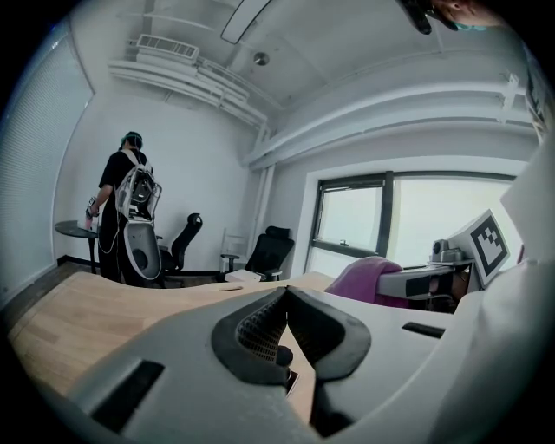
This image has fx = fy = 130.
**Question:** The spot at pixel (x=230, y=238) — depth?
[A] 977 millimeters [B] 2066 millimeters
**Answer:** [B]

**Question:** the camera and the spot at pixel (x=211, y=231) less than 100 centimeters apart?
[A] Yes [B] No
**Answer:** [B]

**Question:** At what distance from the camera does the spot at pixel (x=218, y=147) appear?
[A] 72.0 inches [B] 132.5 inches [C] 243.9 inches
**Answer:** [A]

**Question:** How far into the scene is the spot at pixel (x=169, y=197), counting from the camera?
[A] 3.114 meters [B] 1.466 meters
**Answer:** [B]

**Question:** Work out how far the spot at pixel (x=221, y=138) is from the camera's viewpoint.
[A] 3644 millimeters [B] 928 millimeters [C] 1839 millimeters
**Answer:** [C]

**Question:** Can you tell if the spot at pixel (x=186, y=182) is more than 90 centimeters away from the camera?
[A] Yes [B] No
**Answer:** [A]

